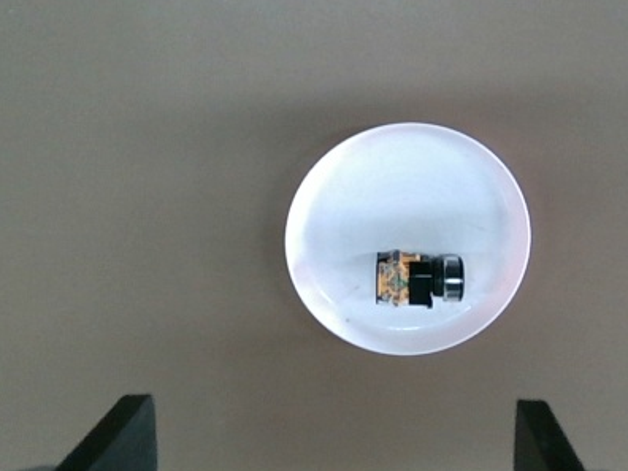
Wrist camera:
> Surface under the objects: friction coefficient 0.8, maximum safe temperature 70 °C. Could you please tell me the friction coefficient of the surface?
It is 0.8.
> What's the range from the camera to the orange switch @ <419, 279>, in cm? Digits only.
45.5
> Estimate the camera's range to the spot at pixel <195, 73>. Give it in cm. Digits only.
45.0
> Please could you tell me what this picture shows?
It shows a small orange and black component with a metallic end lying in a round white dish on a plain surface.
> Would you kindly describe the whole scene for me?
A round white dish sits on a plain grey-brown surface, seen from above. Inside it lies a small part with an orange, partly see-through body, a black middle and a shiny metallic end. Two dark gripper fingers show at the bottom corners of the view.
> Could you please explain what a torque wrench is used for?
A torque wrench is used to tighten a bolt or nut to a specific torque.
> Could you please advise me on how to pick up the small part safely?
Grip it gently across its sides and lift it straight up, without squeezing hard or knocking the rim around it.
